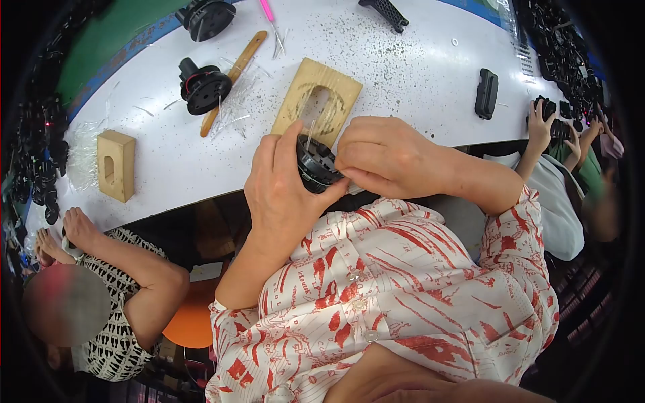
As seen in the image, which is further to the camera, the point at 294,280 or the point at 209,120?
the point at 209,120

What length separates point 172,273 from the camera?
0.302 meters

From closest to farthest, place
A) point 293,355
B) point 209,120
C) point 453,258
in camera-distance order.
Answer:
1. point 293,355
2. point 453,258
3. point 209,120

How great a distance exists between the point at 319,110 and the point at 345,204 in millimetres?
142

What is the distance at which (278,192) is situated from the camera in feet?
0.628

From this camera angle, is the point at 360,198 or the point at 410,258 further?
the point at 360,198

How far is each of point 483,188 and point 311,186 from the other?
8.53 inches

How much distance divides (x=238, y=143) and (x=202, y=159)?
7.0 cm

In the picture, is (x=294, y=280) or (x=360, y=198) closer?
(x=294, y=280)

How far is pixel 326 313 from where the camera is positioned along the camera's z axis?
0.570 feet

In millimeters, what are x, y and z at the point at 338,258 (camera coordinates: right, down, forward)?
(22, 54, 204)

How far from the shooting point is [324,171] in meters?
0.200

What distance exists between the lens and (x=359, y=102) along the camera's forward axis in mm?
279

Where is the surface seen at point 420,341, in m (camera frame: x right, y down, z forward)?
(0.083, 0.108, 0.122)

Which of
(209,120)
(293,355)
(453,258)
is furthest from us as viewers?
(209,120)

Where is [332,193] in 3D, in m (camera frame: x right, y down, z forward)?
(0.017, -0.013, 0.224)

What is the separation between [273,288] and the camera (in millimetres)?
212

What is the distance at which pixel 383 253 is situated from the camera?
7.49 inches

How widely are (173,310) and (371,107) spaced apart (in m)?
0.506

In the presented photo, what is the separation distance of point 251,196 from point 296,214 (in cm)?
5.4

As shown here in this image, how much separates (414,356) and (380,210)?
18.5 cm

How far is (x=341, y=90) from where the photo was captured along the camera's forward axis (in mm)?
232

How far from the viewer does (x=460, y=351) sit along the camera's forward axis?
100 mm
